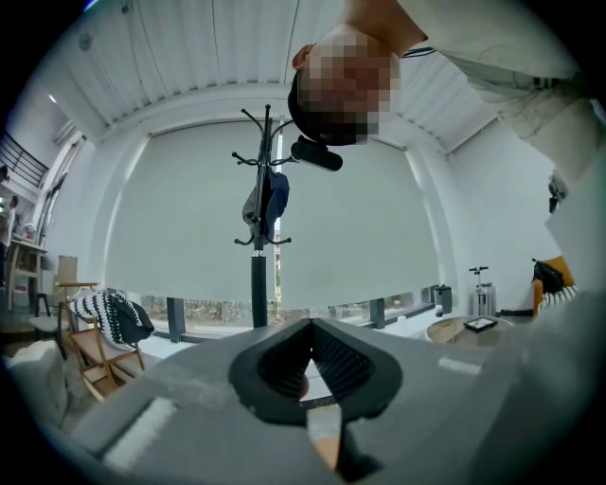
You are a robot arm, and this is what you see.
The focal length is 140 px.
Can you measure the point at <434, 286> to the coat stand @ <258, 284>? Approx. 184.5 cm.
Can you measure the point at <388, 170> to the point at <395, 270>? Approx. 112.2 cm.
Can you measure the point at <233, 216> to the point at <401, 211>? Approx. 155.8 cm.
Can you measure the point at <413, 322> to the point at <323, 195>? Approx. 140.8 cm.
As seen in the photo, which lies farther from the camera: the coat stand @ <258, 284> or the point at <413, 322>? The point at <413, 322>.
Is the point at <388, 170> nearer the camera than the point at <395, 270> is? (Y/N) N.
What's the z-distance of the point at <434, 286> from the camera? Approx. 126.3 cm.
